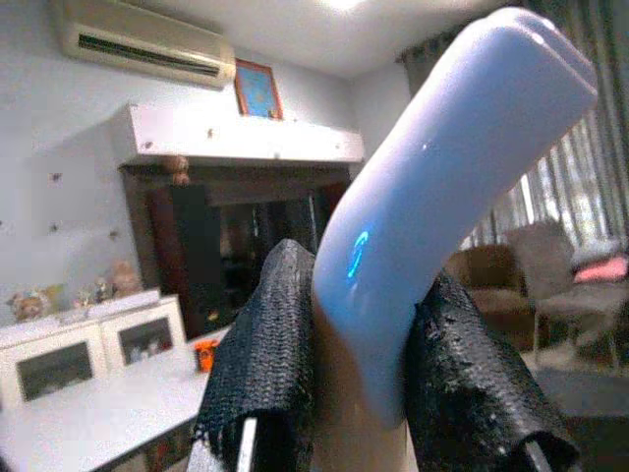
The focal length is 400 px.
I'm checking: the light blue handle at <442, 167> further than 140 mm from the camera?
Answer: No.
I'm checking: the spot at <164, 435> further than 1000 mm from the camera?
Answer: No.
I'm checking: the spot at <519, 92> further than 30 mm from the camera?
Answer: Yes.
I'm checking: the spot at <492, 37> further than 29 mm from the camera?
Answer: Yes.
